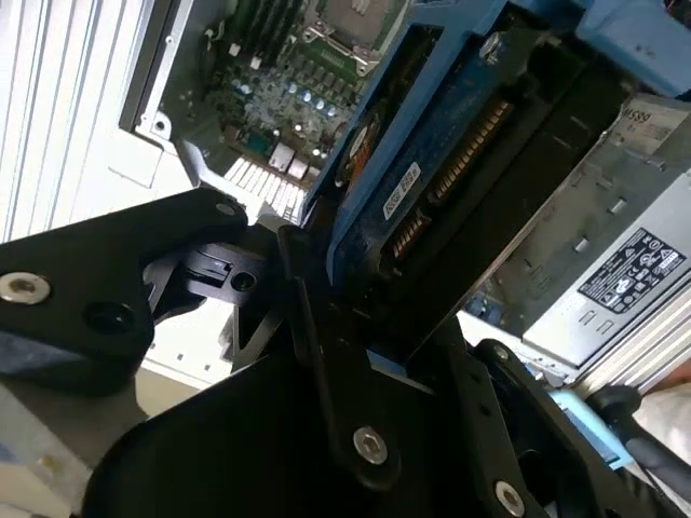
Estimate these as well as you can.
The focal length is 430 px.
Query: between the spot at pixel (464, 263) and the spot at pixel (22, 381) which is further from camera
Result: the spot at pixel (464, 263)
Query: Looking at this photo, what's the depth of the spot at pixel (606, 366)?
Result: roughly 587 mm
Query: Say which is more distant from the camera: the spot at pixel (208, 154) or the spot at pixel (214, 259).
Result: the spot at pixel (208, 154)
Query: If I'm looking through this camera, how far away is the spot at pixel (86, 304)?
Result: roughly 67 mm
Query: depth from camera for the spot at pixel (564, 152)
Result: roughly 84 mm
